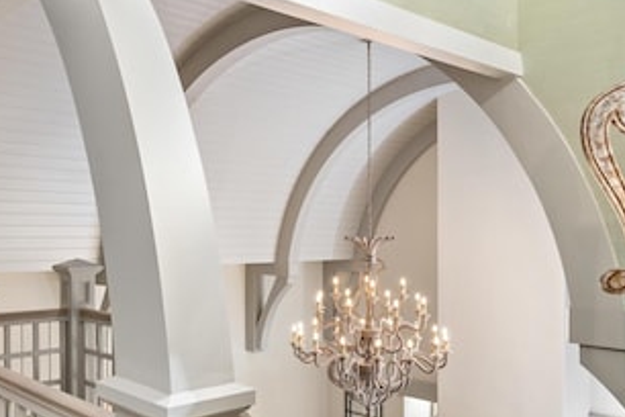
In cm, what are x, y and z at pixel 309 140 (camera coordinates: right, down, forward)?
(-6, -60, 602)

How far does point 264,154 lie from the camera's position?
5.72m

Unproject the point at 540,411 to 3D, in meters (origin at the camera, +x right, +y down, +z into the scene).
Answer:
(1.76, 1.62, 5.44)

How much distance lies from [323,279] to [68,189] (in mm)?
4506

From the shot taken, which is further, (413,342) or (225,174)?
(225,174)

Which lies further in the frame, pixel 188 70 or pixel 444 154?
pixel 444 154

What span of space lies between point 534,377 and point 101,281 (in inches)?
140

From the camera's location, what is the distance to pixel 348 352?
4294mm

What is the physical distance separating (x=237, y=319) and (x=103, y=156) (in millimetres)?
5716

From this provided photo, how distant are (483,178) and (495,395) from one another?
70.6 inches

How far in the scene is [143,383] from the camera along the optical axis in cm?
156

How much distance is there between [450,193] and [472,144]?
43 cm

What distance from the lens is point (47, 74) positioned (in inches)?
151

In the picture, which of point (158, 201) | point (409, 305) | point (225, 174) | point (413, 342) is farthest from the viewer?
point (409, 305)

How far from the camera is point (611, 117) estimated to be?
2.50 meters

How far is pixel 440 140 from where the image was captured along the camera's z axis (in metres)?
5.97

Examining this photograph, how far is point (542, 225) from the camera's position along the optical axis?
5334mm

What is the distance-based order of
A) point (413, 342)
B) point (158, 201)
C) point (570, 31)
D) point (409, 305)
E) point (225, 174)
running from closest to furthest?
point (158, 201) < point (570, 31) < point (413, 342) < point (225, 174) < point (409, 305)

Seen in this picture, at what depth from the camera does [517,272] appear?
5500mm

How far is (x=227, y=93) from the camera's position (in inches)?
195

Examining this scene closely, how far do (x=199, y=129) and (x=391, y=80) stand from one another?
68.9 inches

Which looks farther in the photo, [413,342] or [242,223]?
[242,223]

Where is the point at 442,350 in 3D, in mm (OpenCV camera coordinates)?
(799, 911, 4313)
